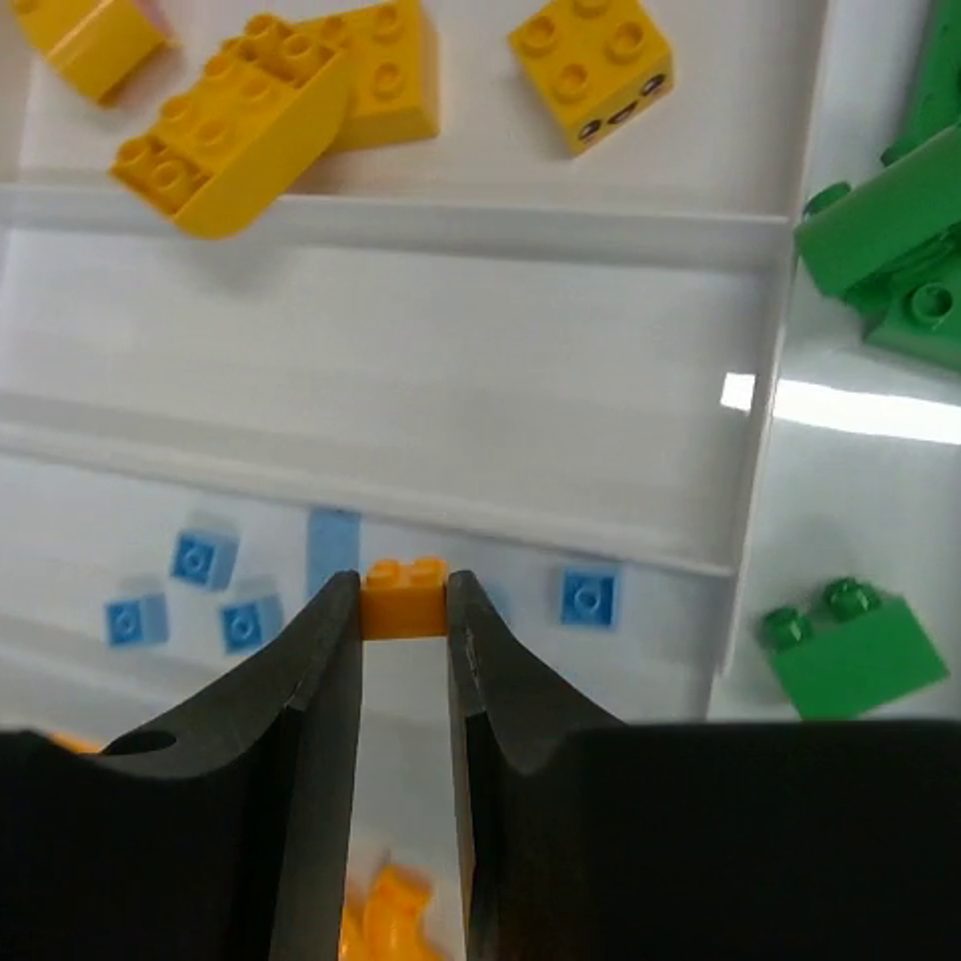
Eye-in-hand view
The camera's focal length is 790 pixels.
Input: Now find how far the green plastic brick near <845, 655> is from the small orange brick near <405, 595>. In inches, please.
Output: 4.0
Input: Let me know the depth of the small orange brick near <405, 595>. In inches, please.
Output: 5.6
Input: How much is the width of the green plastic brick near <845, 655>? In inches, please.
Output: 1.2
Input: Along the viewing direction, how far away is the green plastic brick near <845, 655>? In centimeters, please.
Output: 17.1
